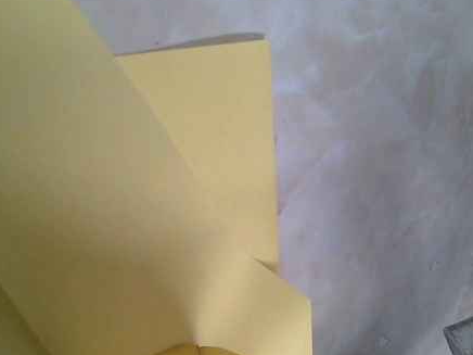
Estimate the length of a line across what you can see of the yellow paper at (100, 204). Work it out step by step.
Physical size ≈ 3.6 cm
Edge pixels: (1, 284), (173, 147)
Size in the image = sqrt((173 - 1)^2 + (284 - 147)^2) = 220 px
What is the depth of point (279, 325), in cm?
11.5
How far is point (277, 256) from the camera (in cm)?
10.9
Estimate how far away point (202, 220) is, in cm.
8.6
